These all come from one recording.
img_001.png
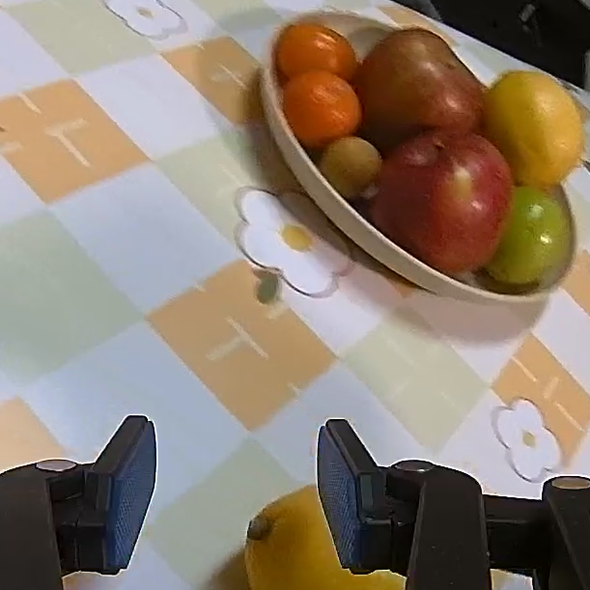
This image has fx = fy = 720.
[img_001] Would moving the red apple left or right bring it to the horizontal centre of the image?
Left
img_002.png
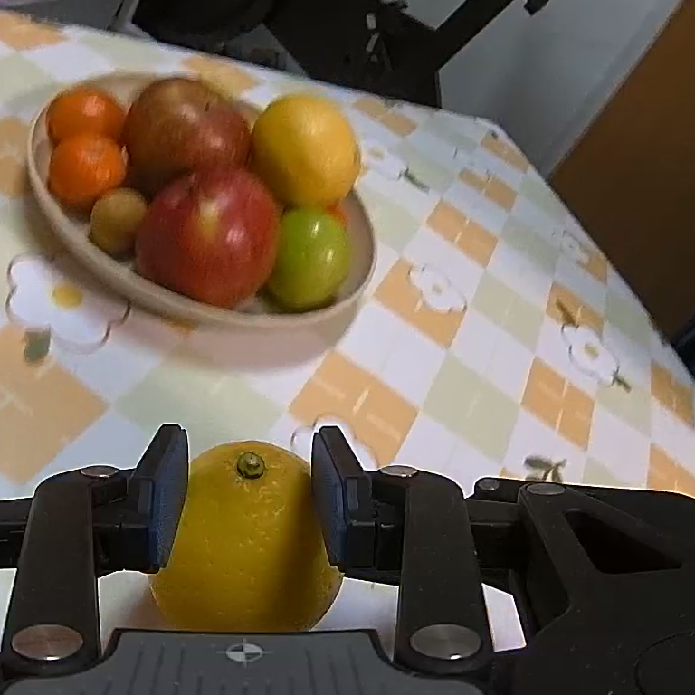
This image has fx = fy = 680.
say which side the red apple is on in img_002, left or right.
Left
